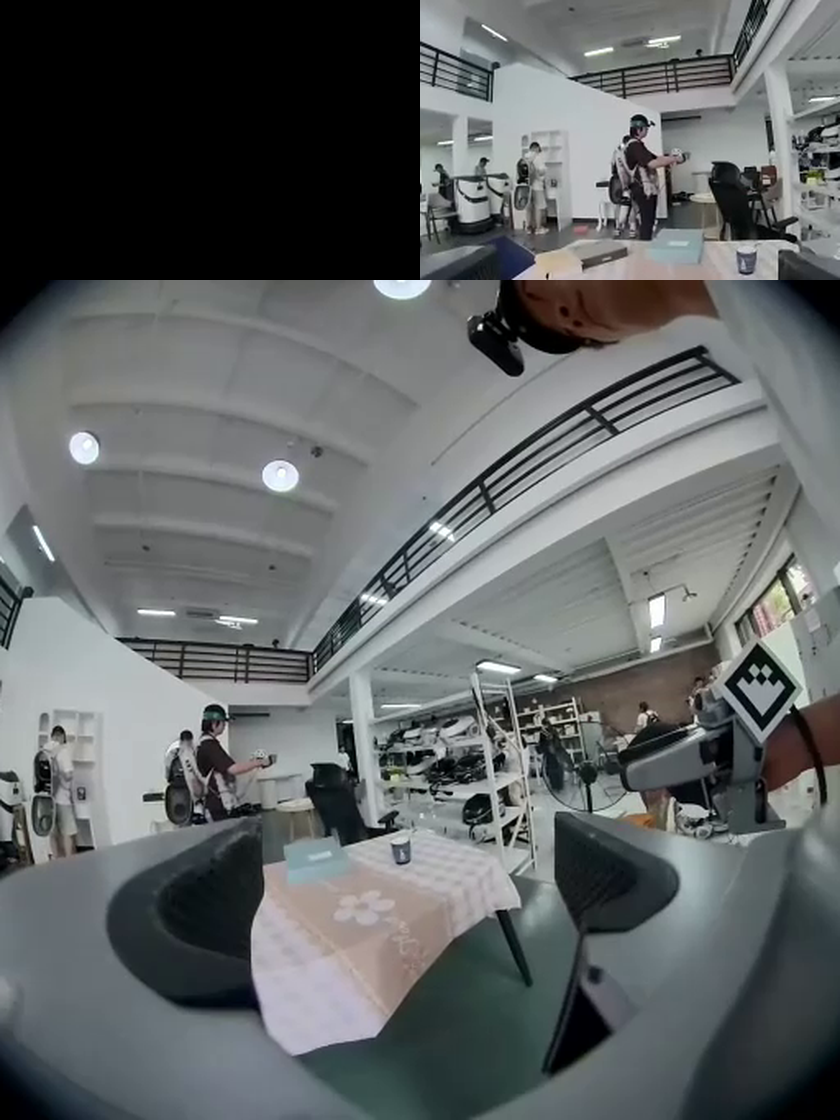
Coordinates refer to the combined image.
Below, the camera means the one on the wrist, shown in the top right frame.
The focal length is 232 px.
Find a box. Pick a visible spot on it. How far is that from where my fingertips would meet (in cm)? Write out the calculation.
Where the fingertips would meet: at (618, 247), depth: about 10.7 cm
Box: at (676, 243), depth: about 102.1 cm
Forward = object depth - fingertip depth = 102.1 - 10.7 = 91.4 cm
Right of the fingertips: about 21.4 cm
Down from the fingertips: about 44.0 cm
Distance = sqrt(forward^2 + right^2 + down^2) = sqrt(91.4^2 + 21.4^2 + 44.0^2) = 103.7 cm
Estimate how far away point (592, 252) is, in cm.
99.4
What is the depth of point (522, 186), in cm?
377.4
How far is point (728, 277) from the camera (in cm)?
75.4
